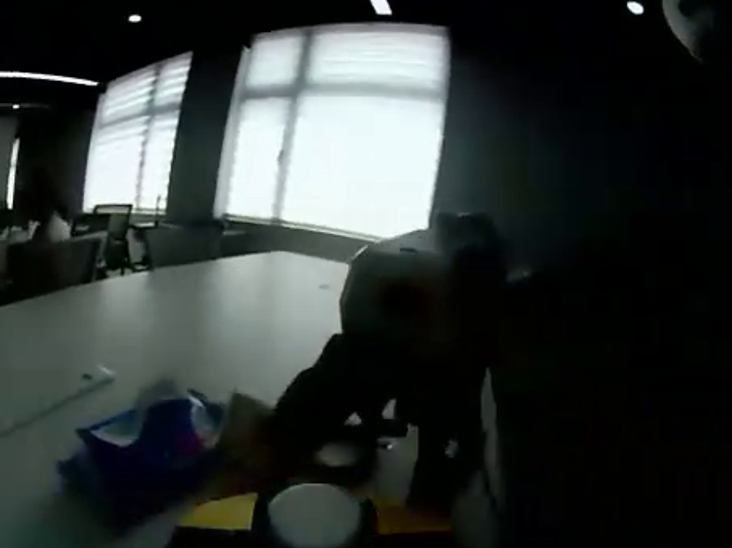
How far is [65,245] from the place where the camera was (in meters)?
0.86

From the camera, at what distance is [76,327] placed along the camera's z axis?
0.52 m

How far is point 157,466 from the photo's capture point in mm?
234

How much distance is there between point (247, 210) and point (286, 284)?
1.93m

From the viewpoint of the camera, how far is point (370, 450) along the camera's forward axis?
358 millimetres

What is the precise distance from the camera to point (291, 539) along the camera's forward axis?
0.07 m

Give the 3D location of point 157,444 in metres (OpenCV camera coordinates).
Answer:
(-0.193, 0.151, 0.243)

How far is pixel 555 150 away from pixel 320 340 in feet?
6.35

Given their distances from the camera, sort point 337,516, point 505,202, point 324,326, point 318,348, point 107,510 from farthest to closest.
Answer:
point 505,202 > point 324,326 > point 318,348 > point 107,510 > point 337,516

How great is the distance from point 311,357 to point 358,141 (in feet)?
6.62

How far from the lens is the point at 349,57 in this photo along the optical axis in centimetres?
216.2

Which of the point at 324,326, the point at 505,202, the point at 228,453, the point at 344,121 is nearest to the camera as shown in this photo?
the point at 228,453

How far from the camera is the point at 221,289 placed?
2.834 feet

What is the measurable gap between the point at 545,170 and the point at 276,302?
5.952 feet

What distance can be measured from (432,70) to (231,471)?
7.952 ft

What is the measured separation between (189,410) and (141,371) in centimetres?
20.5

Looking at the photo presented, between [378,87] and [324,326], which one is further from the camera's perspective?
[378,87]

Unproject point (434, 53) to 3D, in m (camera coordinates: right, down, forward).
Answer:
(0.495, -1.534, 1.966)

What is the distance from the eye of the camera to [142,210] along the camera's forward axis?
3070mm

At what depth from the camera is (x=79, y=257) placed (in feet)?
3.09

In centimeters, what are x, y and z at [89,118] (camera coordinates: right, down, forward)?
(-354.1, -234.0, 311.6)

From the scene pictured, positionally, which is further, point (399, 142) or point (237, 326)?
point (399, 142)
